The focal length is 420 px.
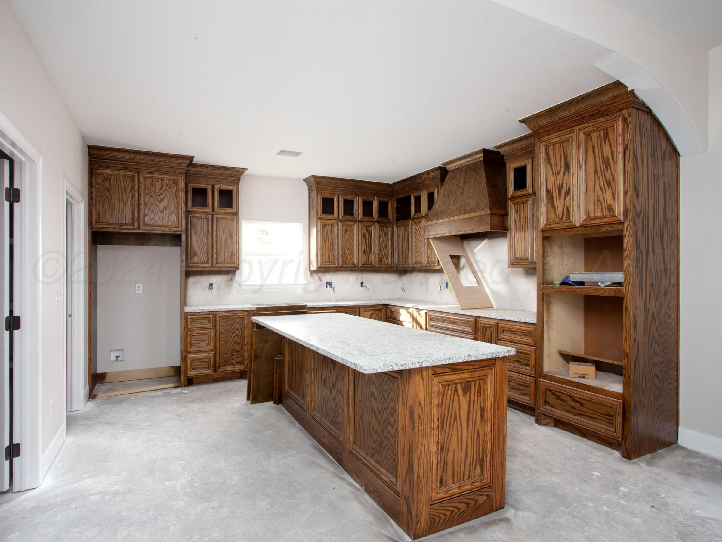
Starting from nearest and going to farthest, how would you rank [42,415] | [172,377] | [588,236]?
[42,415] → [588,236] → [172,377]

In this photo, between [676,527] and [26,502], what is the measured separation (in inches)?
137

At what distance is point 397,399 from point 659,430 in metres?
2.27

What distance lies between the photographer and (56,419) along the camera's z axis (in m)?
3.01

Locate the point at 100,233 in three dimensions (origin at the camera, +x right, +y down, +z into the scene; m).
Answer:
(-3.01, -0.44, 4.79)

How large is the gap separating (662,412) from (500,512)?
1.72 meters

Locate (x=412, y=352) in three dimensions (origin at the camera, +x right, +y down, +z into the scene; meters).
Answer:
(0.27, 0.42, 2.16)

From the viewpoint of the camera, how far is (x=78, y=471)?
271 cm

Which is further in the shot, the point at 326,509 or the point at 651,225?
the point at 651,225

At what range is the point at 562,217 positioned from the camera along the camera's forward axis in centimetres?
337

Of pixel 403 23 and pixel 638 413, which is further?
pixel 638 413

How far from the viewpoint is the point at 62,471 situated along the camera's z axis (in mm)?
2708

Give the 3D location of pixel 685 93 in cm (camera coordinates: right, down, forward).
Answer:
(221, -121, 287)

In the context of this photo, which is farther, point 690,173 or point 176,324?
point 176,324

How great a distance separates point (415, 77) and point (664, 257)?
2.26 metres

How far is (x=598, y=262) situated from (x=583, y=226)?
69 centimetres

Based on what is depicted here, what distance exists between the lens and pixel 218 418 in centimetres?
372

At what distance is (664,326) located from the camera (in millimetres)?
3119

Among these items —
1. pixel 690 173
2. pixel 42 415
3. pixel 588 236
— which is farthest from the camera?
pixel 588 236

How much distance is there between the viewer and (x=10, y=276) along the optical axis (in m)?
2.45

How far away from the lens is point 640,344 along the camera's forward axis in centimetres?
296

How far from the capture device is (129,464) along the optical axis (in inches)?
111

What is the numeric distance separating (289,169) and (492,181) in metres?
2.58
